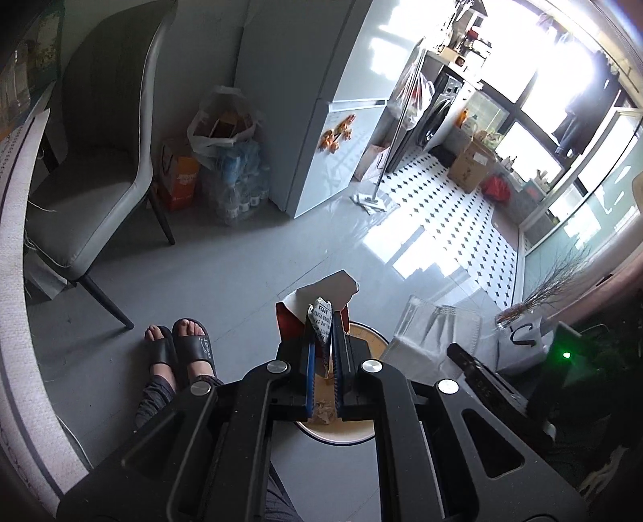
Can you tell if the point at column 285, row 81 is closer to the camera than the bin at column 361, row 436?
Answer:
no
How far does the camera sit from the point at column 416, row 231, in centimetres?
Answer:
roughly 139.1 cm
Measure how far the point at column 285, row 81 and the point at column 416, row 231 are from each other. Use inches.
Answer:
roughly 42.6 in
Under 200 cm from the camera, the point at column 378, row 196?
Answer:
yes
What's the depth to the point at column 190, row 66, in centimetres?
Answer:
roughly 64.8 cm
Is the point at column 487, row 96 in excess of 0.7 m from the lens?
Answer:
yes
